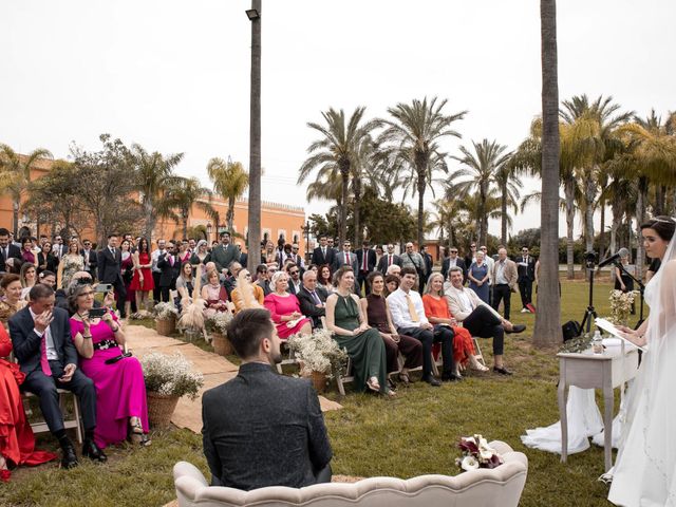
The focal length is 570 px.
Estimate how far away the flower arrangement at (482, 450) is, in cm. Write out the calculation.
Opposite edges: (456, 461), (503, 462)
Actual size across the line of sight ≈ 23.4 cm
Size in the image = √((503 − 456)² + (462 − 461)²) = 47 px
Distance from the camera = focal length × actual size / size in the image = 570 × 23.4 / 47 = 283.8 cm
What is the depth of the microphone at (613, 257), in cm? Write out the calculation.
Opposite edges: (599, 263), (627, 258)
Actual size across the line of sight ≈ 30.8 cm
Size in the image = √((627 − 599)² + (263 − 258)²) = 28 px
Distance from the camera = focal length × actual size / size in the image = 570 × 30.8 / 28 = 627.0 cm
